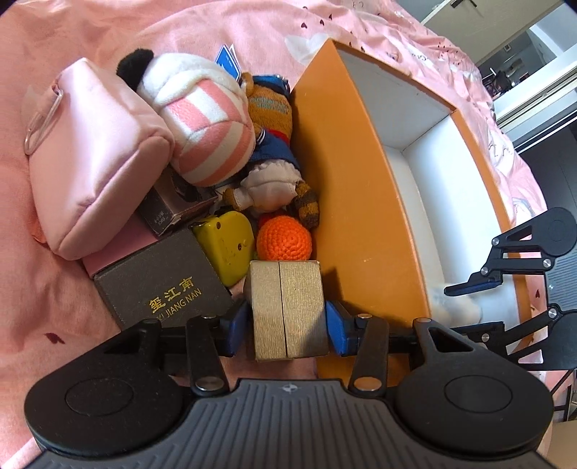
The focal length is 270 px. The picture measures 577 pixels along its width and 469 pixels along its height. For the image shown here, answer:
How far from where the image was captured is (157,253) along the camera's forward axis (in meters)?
0.15

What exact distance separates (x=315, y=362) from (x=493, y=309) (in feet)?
0.69

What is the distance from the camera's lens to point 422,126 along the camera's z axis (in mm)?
297

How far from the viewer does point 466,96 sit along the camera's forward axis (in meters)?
0.65

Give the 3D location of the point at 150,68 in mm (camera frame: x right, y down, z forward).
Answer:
(-84, -105, 122)

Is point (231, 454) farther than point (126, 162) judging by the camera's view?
No

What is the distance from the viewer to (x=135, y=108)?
101 mm

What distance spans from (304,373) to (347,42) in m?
0.48

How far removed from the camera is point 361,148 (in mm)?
146

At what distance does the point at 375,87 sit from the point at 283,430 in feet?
0.91

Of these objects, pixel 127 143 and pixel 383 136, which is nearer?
pixel 127 143

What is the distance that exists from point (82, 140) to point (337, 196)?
153 mm

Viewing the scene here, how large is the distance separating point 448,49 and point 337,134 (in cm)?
120.9

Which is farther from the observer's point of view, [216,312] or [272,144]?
[272,144]

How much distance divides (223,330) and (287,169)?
0.12 meters

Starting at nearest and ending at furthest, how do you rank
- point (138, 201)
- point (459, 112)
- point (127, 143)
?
point (127, 143)
point (138, 201)
point (459, 112)

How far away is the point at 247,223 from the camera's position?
0.655ft

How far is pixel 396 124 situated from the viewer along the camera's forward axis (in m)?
0.29

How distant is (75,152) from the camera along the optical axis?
0.10 m

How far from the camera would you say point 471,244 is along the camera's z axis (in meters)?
0.27

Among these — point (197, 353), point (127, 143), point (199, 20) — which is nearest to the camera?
point (197, 353)

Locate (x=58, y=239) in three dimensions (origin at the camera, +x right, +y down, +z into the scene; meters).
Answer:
(-0.113, -0.001, 0.095)

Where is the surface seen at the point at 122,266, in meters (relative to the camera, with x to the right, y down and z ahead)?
(-0.097, 0.014, 0.134)
